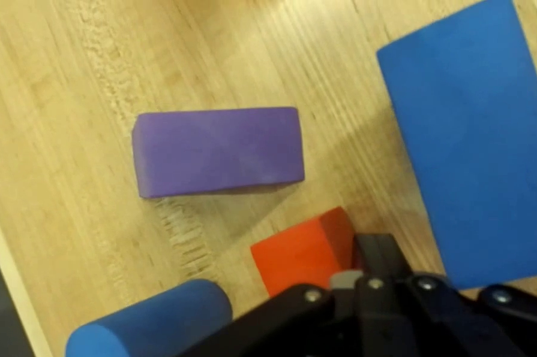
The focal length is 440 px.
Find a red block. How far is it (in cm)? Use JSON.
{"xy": [296, 248], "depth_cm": 18.5}
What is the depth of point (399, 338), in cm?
9.4
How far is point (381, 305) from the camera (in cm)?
11.4
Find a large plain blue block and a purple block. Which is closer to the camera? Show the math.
Large plain blue block: pixel (489, 150), depth ≈ 12.3 cm
Purple block: pixel (219, 153), depth ≈ 20.1 cm
Comparison: 12.3 < 20.1
Closer: large plain blue block
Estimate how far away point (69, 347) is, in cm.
18.5
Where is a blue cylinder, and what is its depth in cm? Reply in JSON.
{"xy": [152, 341], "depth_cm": 18.8}
